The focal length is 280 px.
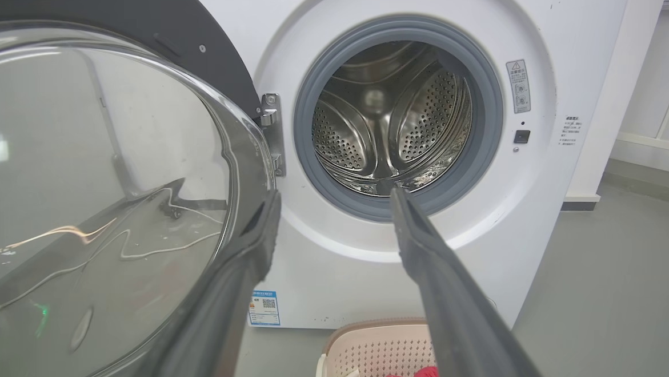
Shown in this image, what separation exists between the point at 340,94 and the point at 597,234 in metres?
1.052

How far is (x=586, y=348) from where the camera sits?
60.7 centimetres

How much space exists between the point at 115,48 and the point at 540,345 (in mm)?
895

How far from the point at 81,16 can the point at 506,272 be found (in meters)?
0.699

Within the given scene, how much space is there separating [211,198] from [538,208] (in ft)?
1.724

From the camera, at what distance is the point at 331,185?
1.680 feet

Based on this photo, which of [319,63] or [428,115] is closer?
[319,63]

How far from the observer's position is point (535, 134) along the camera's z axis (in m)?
0.442

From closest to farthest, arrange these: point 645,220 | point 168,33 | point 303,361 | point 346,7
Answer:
point 168,33, point 346,7, point 303,361, point 645,220

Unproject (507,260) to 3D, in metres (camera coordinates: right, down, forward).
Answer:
(0.335, 0.140, 0.534)

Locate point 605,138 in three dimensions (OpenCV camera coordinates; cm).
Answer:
(102.5, -18.7, 99.4)

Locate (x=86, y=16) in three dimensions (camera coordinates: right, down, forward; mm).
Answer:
(-187, -130, 203)

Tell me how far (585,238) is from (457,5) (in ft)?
3.392

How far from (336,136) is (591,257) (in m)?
0.912

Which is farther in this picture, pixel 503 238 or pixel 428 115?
pixel 428 115

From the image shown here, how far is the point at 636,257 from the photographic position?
2.796 ft

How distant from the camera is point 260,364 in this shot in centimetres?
60.8

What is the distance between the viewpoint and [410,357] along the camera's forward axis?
0.547 metres

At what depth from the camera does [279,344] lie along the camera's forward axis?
64.9 centimetres

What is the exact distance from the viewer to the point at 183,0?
265 mm

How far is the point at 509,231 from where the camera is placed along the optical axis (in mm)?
505

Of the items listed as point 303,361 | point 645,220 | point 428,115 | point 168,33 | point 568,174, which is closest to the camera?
point 168,33

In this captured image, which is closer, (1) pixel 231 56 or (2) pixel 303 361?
(1) pixel 231 56
